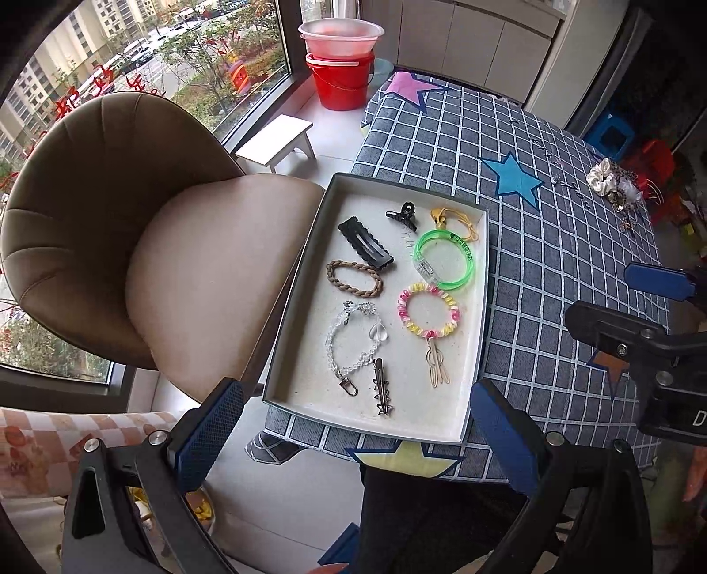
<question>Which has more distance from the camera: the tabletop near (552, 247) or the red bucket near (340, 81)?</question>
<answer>The red bucket sits farther back.</answer>
